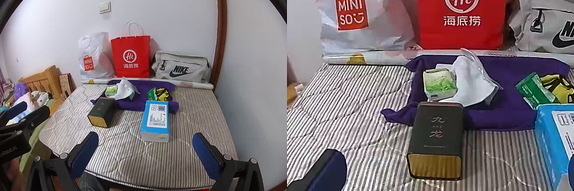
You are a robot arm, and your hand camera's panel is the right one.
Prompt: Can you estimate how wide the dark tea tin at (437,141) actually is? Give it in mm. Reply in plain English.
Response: Width-wise, the dark tea tin at (437,141) comes in at 78 mm.

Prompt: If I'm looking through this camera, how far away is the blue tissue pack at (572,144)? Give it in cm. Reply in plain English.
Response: The blue tissue pack at (572,144) lies at roughly 38.2 cm from the camera.

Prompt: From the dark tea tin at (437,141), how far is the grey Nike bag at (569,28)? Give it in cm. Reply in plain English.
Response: The estimated distance from the grey Nike bag at (569,28) to the dark tea tin at (437,141) is 48.8 cm.

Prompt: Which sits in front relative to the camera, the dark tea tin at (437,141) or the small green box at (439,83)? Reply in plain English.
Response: In the comparison between the dark tea tin at (437,141) and the small green box at (439,83), the closer to the camera is the dark tea tin.

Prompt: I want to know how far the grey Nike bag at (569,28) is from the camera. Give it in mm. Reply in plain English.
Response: Seen from the camera, the grey Nike bag at (569,28) lies at a depth of 668 mm.

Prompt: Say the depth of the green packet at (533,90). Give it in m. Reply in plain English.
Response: From the viewpoint of this photo, the green packet at (533,90) is 0.558 m away.

